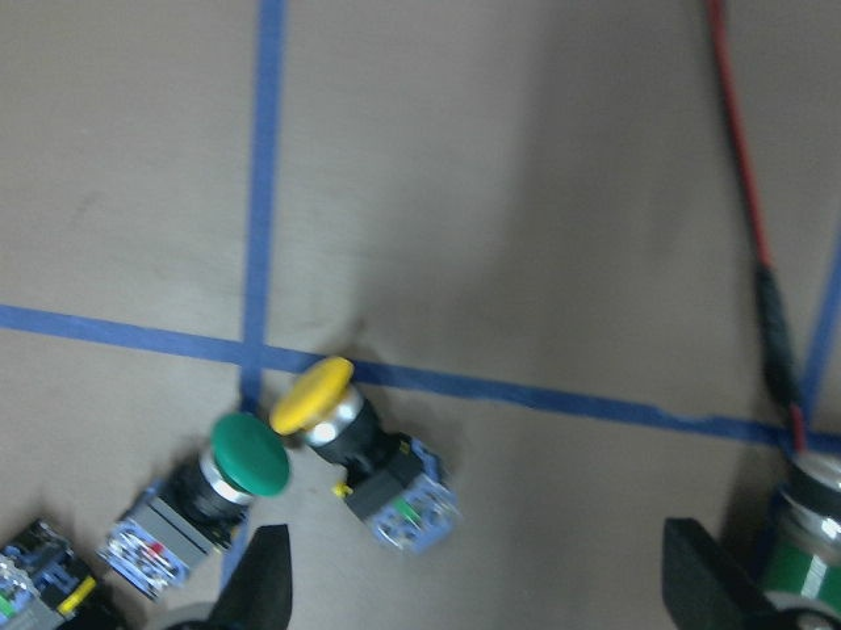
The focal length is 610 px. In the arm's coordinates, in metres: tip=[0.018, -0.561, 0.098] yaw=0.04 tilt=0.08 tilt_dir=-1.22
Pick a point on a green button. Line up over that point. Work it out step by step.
Green button: pixel (250, 453)
Spot straight below the gripper: (448, 402)
Gap right in the image ≈ -0.078 m
Gap up in the image ≈ -0.008 m
Image right, in the arm's axes = (cos(yaw), sin(yaw)) = (cos(0.04), sin(0.04)) = (0.999, 0.040)
Image up, in the arm's axes = (-sin(yaw), cos(yaw)) = (-0.040, 0.999)
Move = gap right × image right + gap up × image up = -0.078 × (0.999, 0.040) + (-0.008) × (-0.040, 0.999) = (-0.078, -0.011) m
New position = tip + move = (0.018, -0.561) + (-0.078, -0.011) = (-0.060, -0.572) m
Distance to move = √((-0.078)² + (-0.011)²) = 0.079 m
Lined up already (within 0.02 m)? 0.079 ≥ 0.02, so no
